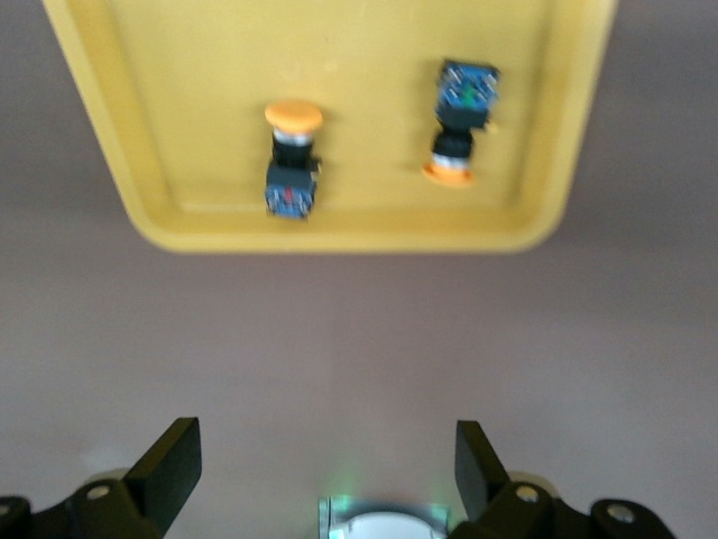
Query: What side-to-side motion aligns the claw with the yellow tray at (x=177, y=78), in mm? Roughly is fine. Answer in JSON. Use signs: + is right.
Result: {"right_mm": -118}
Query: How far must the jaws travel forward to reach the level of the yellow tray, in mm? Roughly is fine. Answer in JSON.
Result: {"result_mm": 165}
